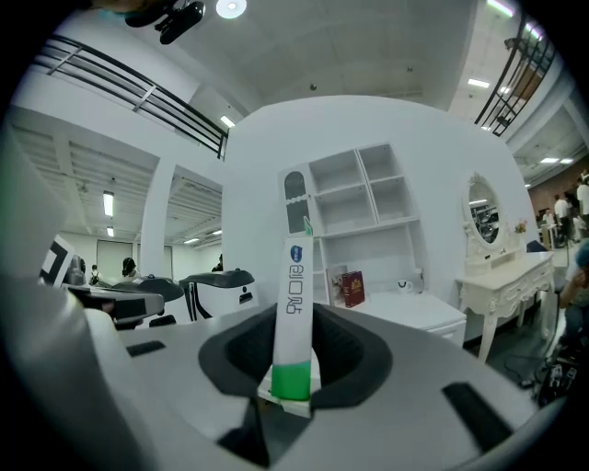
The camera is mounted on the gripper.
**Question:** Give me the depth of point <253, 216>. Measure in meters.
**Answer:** Its depth is about 1.643 meters.

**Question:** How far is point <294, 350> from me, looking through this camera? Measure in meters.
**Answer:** About 0.078 meters from the camera.

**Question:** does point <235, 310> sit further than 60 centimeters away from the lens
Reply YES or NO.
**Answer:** YES

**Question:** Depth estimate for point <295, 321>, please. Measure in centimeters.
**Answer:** I'd estimate 9.0 centimeters.

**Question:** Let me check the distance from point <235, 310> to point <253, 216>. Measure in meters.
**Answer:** Around 1.069 meters.

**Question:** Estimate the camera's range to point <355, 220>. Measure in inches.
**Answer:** I'd estimate 44.6 inches.

